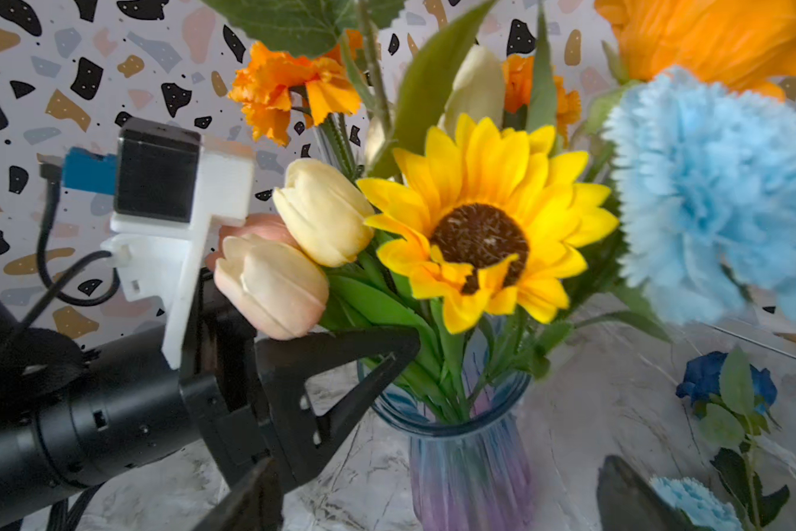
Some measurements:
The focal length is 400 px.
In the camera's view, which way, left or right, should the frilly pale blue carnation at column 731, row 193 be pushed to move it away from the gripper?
Right.
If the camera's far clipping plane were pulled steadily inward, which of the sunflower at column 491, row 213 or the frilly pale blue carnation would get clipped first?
The sunflower.
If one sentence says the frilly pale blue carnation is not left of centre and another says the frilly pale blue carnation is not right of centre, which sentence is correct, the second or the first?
The first.
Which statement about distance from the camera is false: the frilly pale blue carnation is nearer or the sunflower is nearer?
The sunflower is nearer.
